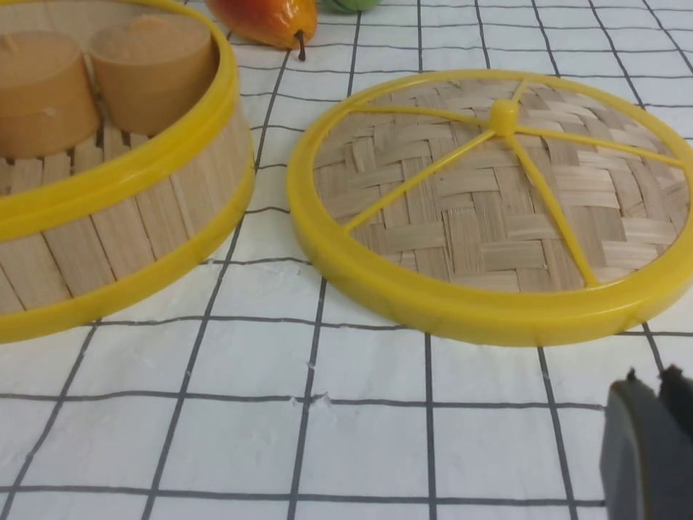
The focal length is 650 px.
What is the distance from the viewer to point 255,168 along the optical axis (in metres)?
0.39

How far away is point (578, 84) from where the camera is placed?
39.6 centimetres

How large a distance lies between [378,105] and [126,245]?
16.7cm

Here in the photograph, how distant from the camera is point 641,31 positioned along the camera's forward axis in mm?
507

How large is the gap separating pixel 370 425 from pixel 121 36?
24.3 centimetres

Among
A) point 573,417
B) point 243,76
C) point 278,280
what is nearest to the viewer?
point 573,417

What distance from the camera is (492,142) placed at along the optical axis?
335 millimetres

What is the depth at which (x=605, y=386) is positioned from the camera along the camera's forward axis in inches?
10.25

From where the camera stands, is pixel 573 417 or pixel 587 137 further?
pixel 587 137

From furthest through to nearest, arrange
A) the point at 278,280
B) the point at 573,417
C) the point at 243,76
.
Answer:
the point at 243,76 > the point at 278,280 > the point at 573,417

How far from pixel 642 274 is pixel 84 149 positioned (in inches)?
11.32

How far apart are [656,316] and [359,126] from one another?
0.609ft

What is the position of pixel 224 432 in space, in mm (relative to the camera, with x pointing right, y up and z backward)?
(-47, -67, -257)

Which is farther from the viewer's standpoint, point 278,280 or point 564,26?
point 564,26

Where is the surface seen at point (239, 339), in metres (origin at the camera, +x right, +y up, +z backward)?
(-0.047, -0.035, -0.292)

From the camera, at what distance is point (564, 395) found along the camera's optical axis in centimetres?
25.8

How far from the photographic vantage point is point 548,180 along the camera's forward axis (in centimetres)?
31.4

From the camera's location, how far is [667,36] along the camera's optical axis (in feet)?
1.64

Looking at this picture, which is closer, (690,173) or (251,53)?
(690,173)

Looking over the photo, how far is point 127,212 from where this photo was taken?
29.2 cm

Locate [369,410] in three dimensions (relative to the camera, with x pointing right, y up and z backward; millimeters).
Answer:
(9, -60, -260)

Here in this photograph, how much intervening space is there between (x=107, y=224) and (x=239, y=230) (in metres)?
0.08

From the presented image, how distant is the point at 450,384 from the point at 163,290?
0.475 feet
